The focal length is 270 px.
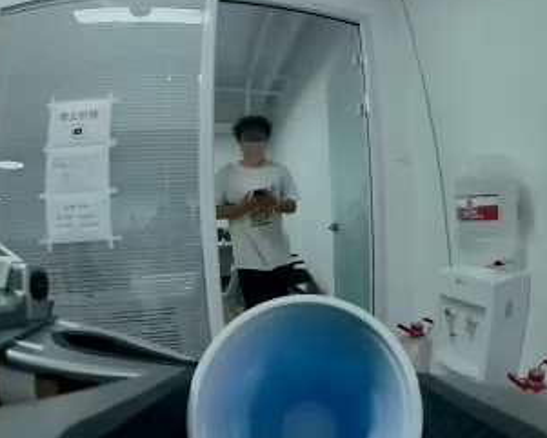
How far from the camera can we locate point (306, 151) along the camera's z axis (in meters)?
3.07

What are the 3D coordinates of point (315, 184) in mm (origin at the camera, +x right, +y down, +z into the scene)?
(432, -365, 2822)

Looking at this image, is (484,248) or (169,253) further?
(169,253)

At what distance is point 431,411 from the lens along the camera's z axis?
5.9 cm

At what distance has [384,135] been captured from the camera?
1.47 meters

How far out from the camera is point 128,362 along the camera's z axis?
12.2cm

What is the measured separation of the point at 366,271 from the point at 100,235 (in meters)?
1.42

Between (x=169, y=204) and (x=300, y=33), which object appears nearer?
(x=169, y=204)

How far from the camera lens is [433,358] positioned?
101.1cm

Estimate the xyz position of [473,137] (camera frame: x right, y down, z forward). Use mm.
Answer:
(924, -405, 1070)

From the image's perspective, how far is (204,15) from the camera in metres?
1.25

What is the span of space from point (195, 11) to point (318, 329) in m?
1.65

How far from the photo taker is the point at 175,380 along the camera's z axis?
7.1 centimetres

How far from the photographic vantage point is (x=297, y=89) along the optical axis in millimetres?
3352

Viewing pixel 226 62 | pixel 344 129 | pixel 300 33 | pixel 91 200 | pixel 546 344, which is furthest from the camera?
pixel 226 62

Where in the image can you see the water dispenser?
(484, 286)

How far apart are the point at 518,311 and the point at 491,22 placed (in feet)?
4.21

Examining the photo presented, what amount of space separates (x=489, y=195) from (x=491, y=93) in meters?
0.53
